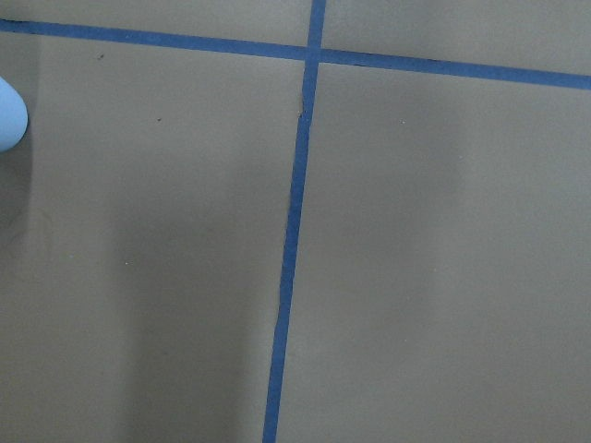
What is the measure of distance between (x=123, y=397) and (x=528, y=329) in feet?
1.033

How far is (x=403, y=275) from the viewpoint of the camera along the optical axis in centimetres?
32.4

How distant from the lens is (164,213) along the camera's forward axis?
1.071 feet

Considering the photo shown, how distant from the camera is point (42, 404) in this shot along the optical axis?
0.332 metres

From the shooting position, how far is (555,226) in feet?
1.053

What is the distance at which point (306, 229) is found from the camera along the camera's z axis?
1.066 feet

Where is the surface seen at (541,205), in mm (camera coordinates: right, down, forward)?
(184, -11, 321)

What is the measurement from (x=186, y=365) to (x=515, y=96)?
322mm

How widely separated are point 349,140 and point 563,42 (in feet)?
0.575

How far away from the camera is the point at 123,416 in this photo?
33.1cm

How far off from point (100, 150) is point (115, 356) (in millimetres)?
159

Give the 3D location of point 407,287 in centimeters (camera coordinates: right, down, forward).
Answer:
(8.4, 5.1, 32.4)

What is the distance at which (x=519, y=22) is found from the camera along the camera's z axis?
31.8cm

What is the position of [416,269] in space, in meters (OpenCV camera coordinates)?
(0.091, 0.037, 0.324)

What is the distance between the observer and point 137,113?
325 mm

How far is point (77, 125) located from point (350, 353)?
0.272 meters

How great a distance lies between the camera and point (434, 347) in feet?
1.066

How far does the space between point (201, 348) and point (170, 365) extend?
2.8 cm
